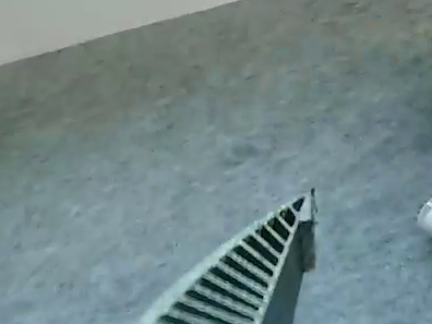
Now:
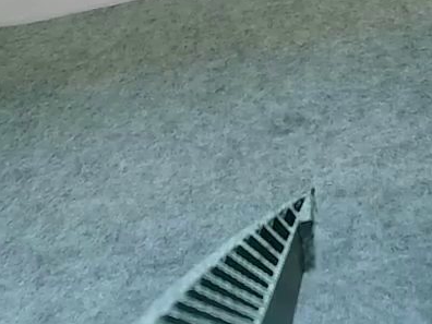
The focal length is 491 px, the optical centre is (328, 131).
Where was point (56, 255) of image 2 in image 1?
[8, 310]
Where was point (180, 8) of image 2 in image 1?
[127, 48]
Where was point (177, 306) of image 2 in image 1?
on the gripper
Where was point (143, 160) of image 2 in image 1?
[95, 204]
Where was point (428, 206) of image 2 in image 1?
[376, 225]
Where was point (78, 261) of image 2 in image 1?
[31, 313]
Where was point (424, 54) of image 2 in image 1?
[366, 77]
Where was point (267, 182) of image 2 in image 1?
[221, 215]
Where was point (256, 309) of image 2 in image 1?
on the gripper
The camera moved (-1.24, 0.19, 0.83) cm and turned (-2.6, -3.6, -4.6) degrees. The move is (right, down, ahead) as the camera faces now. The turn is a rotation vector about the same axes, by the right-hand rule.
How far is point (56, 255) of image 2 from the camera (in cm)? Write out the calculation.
In image 1: (8, 310)
Lens distortion: small
Without the rotation = (8, 310) rotated by (2.6, 3.6, 4.6) degrees = (43, 255)
Parallax in x = 43 − 56 = -13 px
Pixels from centre = 43 − 328 = -285 px
Depth = (focal length × move right − pixels from centre × move ahead) / parallax = (491 × (-1.24) − (-285) × 0.83) / (-13) = (-608.84 − (-236.55)) / (-13) = -372.29 / (-13) = 28.6 cm
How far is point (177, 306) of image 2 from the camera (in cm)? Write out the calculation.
In image 1: it moves with the camera, so can't triangulate
Depth by eye ≈ 9.0 cm
